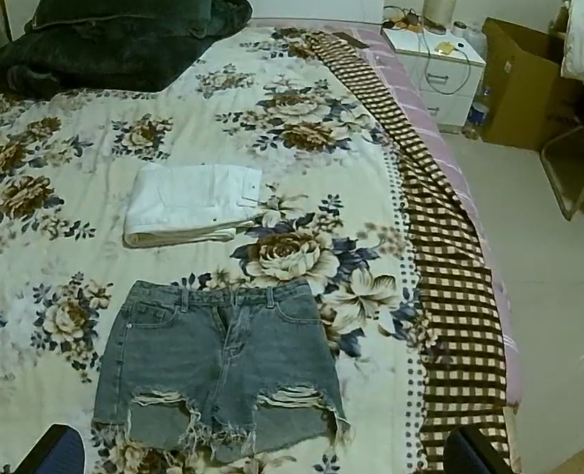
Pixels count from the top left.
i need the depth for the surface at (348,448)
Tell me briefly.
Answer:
Depth: 700 mm.
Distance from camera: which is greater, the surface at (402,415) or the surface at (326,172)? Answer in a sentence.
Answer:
I'd go with the surface at (326,172).
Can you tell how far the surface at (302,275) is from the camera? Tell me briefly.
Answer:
912 mm from the camera.
